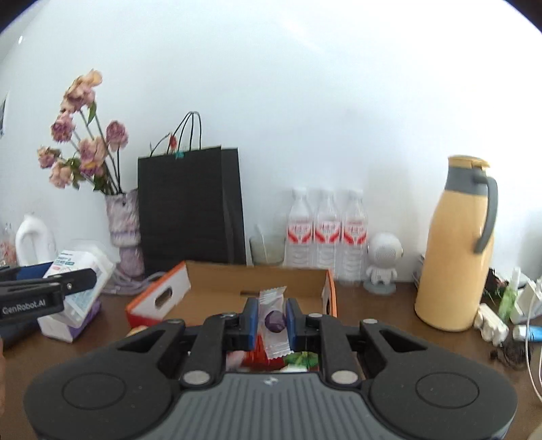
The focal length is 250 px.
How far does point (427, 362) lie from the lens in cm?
5.5

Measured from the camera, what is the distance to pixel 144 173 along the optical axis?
0.545 metres

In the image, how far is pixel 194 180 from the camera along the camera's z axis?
51.9cm

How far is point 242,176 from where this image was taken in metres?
0.601

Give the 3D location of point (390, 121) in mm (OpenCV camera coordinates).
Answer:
(272, -284, 487)

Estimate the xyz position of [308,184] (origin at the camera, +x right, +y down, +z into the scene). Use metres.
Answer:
(0.084, -0.139, 0.574)

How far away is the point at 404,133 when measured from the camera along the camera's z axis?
1.601 feet

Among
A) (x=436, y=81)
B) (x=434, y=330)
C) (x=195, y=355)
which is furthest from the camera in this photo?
(x=436, y=81)

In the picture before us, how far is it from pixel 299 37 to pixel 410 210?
1.672 ft

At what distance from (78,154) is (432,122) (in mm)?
951

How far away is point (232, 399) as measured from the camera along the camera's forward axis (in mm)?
48

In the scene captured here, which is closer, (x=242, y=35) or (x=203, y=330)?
(x=203, y=330)

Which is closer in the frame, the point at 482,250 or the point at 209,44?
the point at 482,250

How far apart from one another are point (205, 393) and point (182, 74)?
2.442ft

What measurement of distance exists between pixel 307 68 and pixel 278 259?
46.9 cm

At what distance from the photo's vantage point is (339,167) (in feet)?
1.794

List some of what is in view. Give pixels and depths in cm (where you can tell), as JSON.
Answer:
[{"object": "small white speaker", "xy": [383, 264], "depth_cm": 52.4}, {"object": "wrapped candy", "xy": [273, 320]}, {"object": "yellow thermos", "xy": [454, 247], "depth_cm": 34.5}, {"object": "black paper bag", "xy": [190, 206], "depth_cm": 53.7}, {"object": "open orange cardboard box", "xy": [237, 288], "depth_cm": 55.0}]

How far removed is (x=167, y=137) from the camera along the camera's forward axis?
574 mm
